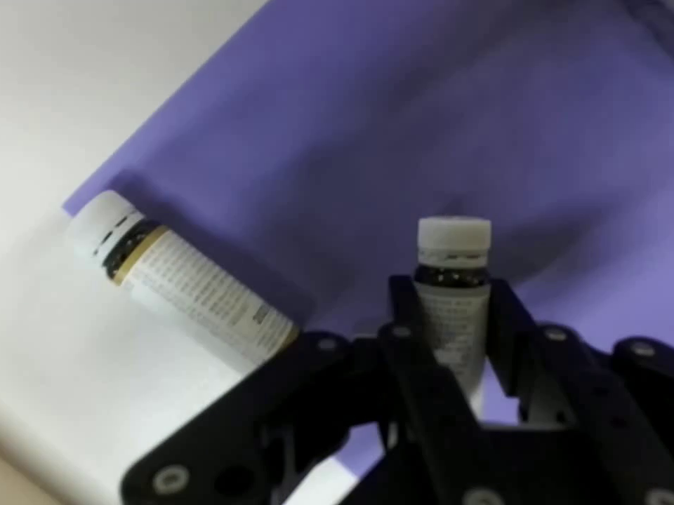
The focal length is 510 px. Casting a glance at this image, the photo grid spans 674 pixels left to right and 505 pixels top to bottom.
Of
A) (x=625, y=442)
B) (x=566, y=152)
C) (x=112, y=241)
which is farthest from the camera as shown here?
(x=566, y=152)

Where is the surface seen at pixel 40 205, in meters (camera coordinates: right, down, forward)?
(-0.100, -0.016, 0.177)

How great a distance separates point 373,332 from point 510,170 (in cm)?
7.5

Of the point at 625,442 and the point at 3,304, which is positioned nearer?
the point at 625,442

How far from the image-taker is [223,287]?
16.0 centimetres

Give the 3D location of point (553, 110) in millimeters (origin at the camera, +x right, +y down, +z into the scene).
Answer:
(75, -49, 175)

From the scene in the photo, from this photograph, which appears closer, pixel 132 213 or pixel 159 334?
pixel 132 213

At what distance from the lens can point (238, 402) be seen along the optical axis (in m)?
0.10

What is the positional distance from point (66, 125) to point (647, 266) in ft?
0.69

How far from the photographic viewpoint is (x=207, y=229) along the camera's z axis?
7.05 inches

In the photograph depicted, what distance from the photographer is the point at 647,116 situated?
0.18 meters

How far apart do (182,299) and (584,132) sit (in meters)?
0.14

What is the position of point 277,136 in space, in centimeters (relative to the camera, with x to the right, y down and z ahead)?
(-2.0, -3.9, 17.4)

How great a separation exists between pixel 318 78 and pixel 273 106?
0.058 ft

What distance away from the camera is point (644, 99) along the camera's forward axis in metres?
0.17

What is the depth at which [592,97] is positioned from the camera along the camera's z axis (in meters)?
0.17

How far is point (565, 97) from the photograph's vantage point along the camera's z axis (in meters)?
0.17

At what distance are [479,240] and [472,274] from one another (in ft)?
0.03

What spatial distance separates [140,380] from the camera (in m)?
0.19

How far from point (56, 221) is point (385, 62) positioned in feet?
0.40

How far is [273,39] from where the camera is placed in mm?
169

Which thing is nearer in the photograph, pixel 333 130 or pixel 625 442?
pixel 625 442

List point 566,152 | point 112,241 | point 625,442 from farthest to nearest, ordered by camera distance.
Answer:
point 566,152 → point 112,241 → point 625,442
